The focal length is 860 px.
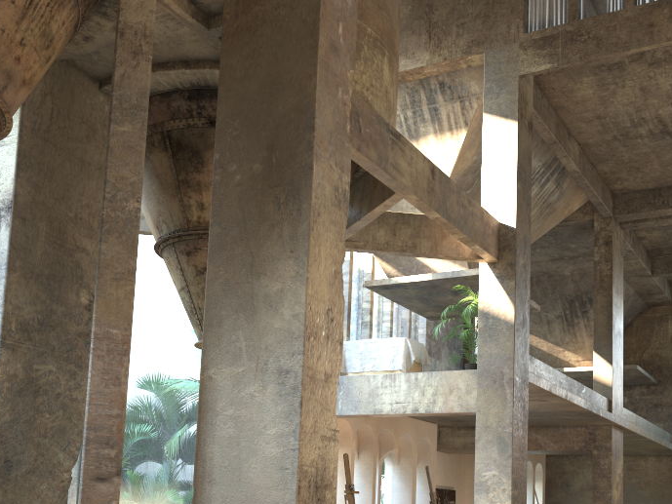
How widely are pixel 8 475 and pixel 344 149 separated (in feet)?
16.0

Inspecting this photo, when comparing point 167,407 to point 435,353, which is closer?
point 435,353

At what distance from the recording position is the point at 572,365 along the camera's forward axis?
26982mm

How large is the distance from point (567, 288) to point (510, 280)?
12614 millimetres

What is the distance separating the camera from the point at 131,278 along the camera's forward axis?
746 cm

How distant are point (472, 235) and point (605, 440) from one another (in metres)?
8.74

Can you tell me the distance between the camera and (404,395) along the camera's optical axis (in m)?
14.5

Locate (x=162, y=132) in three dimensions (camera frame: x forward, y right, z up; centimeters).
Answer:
(1050, -204, 137)

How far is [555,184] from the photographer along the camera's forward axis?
19.3 m

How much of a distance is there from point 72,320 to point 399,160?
4405 mm

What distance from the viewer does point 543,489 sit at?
27493 mm

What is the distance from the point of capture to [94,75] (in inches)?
407

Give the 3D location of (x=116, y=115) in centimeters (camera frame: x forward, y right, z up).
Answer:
(783, -191, 116)

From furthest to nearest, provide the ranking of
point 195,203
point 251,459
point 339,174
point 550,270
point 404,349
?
1. point 550,270
2. point 404,349
3. point 195,203
4. point 339,174
5. point 251,459

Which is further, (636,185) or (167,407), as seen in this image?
(167,407)

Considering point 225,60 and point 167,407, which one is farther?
point 167,407

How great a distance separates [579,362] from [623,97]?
12379mm

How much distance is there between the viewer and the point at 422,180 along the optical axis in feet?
38.0

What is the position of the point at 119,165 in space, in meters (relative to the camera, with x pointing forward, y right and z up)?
(7.71, -1.88, 0.73)

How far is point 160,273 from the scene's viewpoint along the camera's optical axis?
56.3 meters

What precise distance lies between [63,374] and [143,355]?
47.9m

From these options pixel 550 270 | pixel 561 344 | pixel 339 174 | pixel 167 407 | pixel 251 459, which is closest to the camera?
pixel 251 459

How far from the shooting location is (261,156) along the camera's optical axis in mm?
7817
